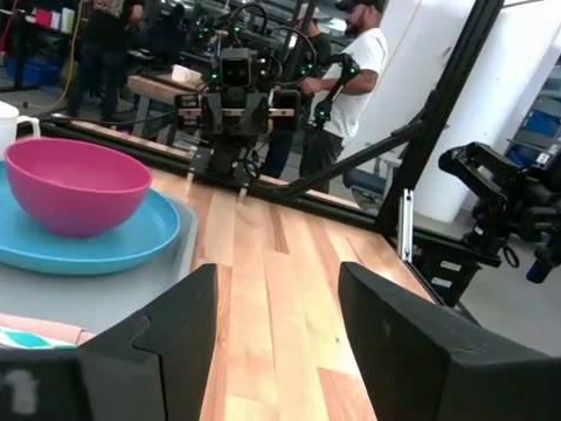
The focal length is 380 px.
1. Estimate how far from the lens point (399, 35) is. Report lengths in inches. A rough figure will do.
141
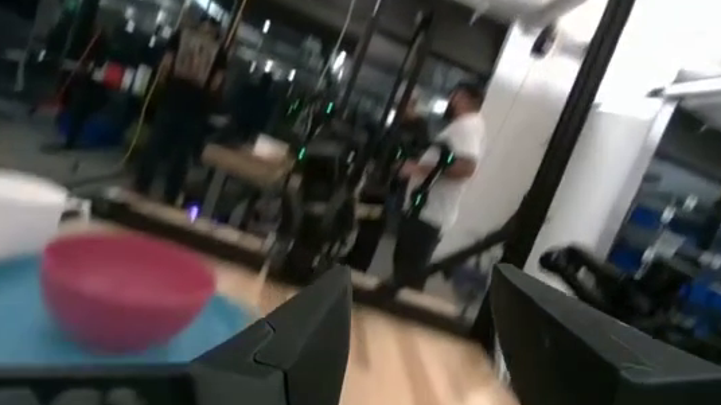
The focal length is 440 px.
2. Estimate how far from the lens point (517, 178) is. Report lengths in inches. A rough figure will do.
150
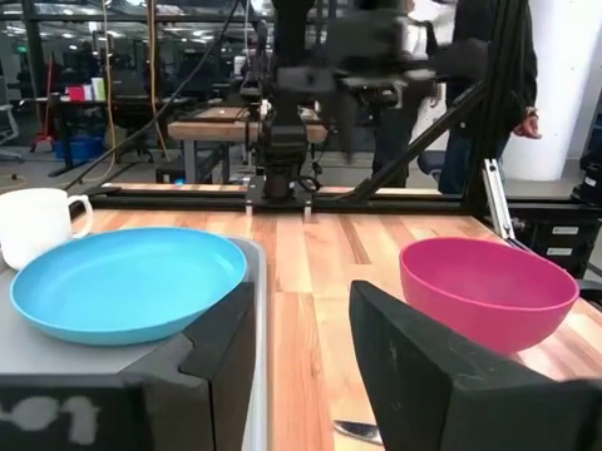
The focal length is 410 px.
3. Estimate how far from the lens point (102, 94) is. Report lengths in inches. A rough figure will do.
151
